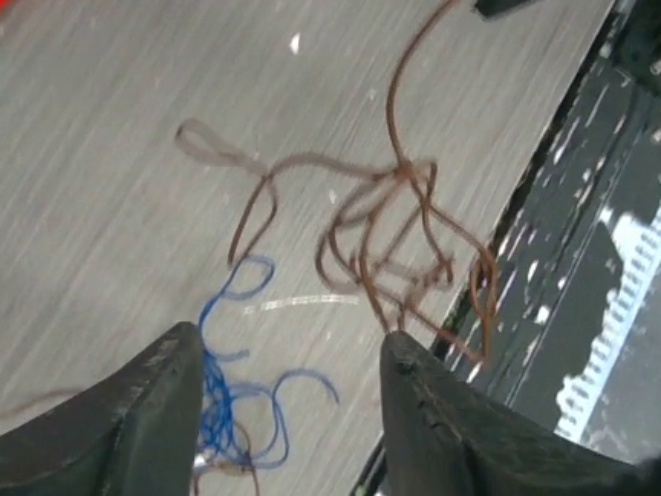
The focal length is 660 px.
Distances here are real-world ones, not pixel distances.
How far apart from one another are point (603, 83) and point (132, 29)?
35.8 cm

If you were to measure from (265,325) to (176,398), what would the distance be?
31.7 centimetres

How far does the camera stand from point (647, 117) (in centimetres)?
53.7

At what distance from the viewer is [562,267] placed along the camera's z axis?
1.655 feet

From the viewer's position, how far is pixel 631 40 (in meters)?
0.53

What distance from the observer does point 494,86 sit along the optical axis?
498 mm

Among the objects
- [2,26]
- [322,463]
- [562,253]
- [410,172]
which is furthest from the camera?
[562,253]

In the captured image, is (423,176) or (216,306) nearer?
(216,306)

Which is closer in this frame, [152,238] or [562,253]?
[152,238]

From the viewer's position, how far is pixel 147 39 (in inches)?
16.50

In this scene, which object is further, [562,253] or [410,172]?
[562,253]

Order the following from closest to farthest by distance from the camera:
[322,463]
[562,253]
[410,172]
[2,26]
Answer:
1. [2,26]
2. [322,463]
3. [410,172]
4. [562,253]

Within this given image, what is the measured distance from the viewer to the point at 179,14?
0.43 m

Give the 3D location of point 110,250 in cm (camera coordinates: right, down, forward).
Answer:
(-13.6, 0.1, 40.4)

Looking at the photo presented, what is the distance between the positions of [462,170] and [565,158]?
89 millimetres

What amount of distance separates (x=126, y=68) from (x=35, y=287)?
0.15m

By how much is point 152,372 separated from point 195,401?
0.03 metres

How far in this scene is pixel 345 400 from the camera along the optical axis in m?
0.45

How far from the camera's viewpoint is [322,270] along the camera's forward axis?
17.57 inches

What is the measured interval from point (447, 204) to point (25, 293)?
11.33 inches

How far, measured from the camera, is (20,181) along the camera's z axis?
1.279 ft

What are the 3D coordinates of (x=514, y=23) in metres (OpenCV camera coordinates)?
(0.138, -0.169, 0.507)

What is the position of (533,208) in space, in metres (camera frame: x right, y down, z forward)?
(0.150, -0.029, 0.501)
